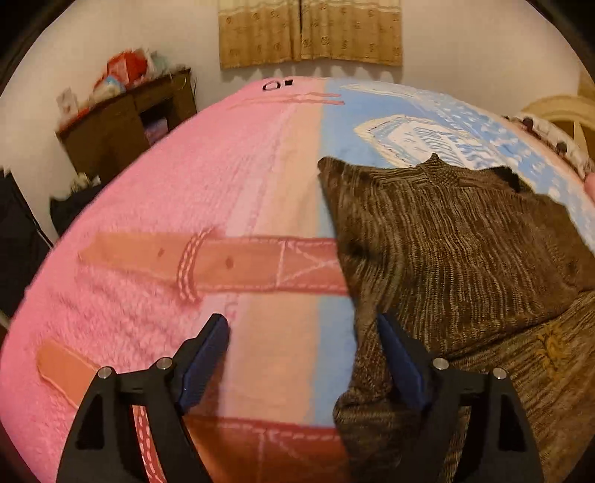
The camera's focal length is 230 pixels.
Distance (the surface at 315,259, the surface at 312,208):
1.9 inches.
the surface at 315,259 depth value:
5.5 inches.
the surface at 234,157 distance to camera:
9.3 inches.
